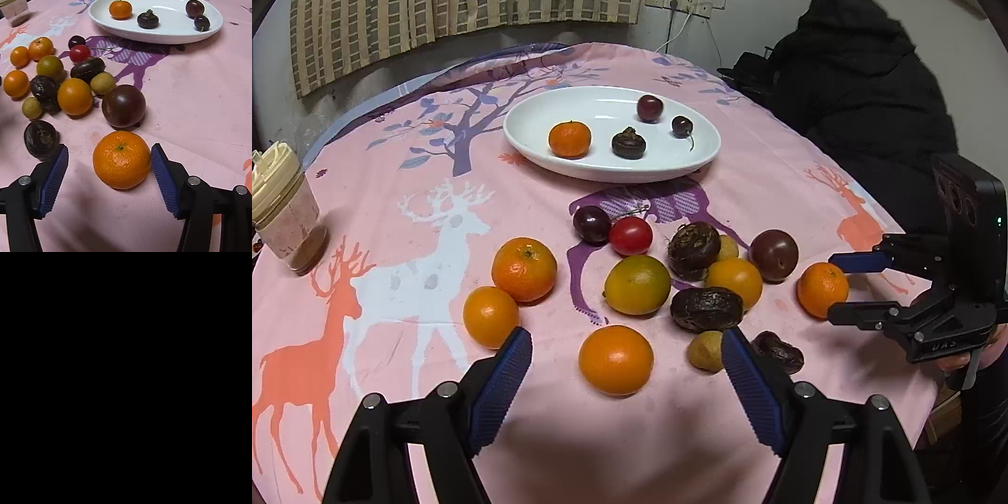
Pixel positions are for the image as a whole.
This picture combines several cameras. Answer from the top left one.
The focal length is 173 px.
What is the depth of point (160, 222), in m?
0.10
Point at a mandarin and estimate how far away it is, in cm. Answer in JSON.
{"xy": [122, 159], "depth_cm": 11.1}
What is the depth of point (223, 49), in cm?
21.6
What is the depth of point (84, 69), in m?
0.18
